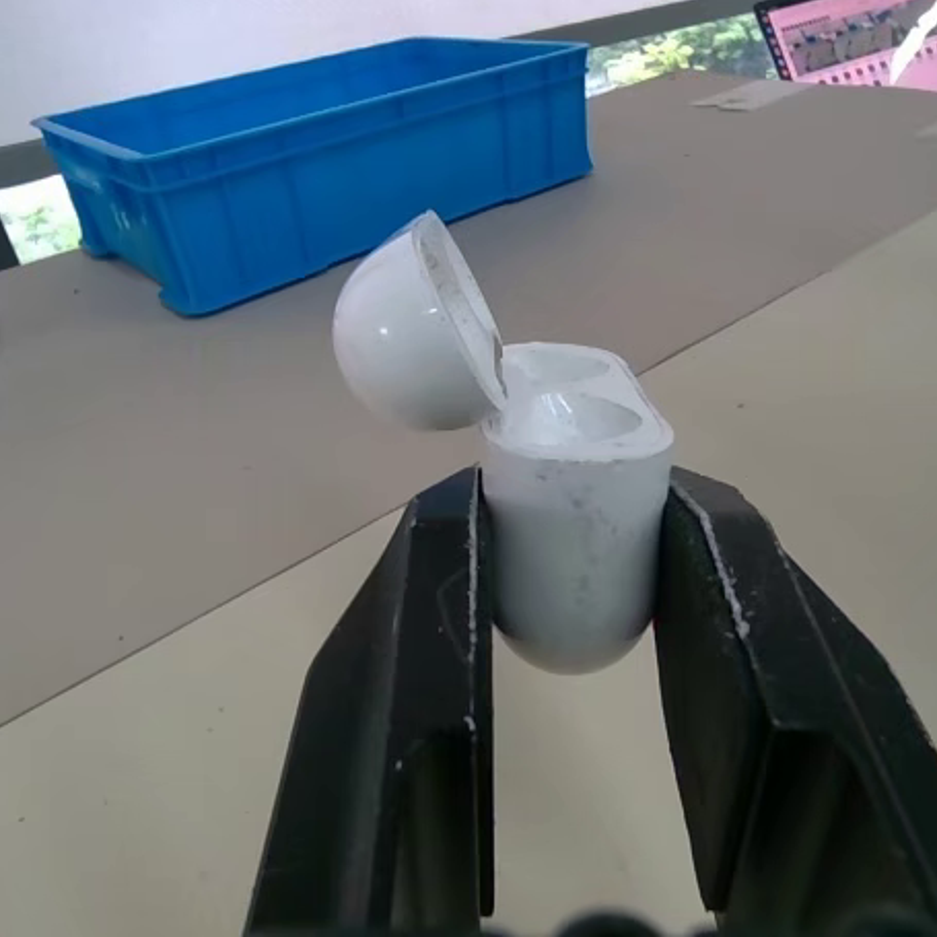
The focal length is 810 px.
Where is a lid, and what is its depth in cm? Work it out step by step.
Pixel: (417, 344)
Edge pixels: (373, 252), (456, 427)
Apparent size = √((456 − 373)² + (427 − 252)²) = 194 px
Actual size ≈ 1.9 cm
Depth = focal length × actual size / apparent size = 810 × 1.9 / 194 = 7.9 cm
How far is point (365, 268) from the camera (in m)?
0.082
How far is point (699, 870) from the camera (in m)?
0.071
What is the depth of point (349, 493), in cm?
27.3
